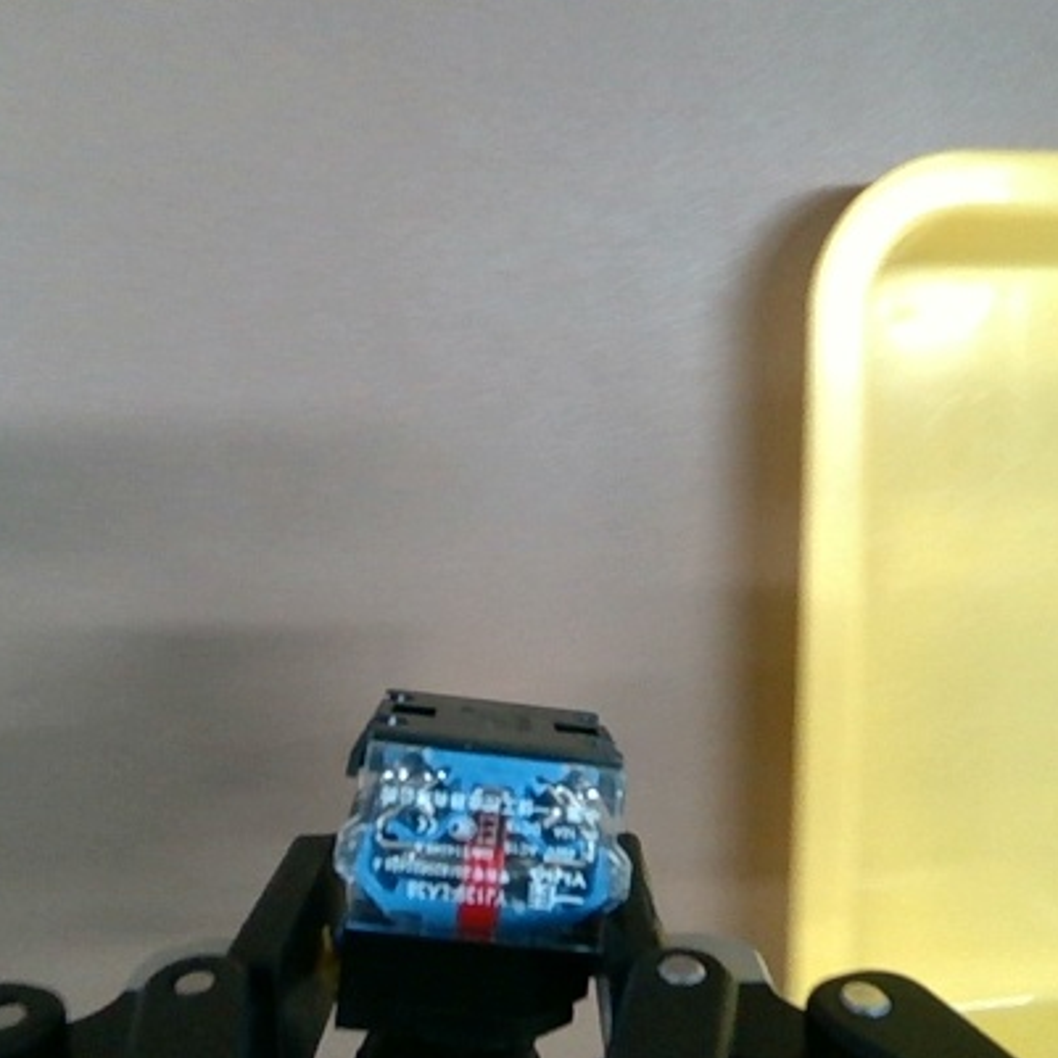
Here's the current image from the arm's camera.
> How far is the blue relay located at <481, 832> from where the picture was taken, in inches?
5.0 in
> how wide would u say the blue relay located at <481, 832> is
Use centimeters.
3.4 cm
